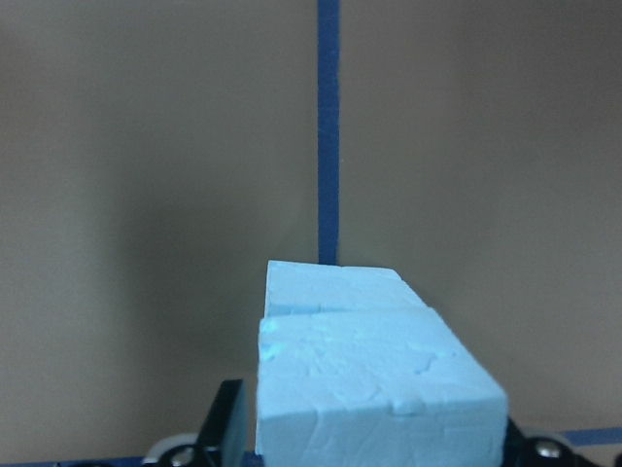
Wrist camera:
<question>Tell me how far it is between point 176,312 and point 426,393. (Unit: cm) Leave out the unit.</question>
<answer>14.1</answer>
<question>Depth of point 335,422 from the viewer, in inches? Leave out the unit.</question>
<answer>4.5</answer>
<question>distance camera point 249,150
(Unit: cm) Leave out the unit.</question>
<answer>21.0</answer>
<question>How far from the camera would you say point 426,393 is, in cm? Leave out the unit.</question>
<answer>12.1</answer>
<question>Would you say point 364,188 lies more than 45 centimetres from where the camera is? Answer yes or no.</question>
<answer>no</answer>
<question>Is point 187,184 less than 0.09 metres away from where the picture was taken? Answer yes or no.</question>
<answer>no</answer>
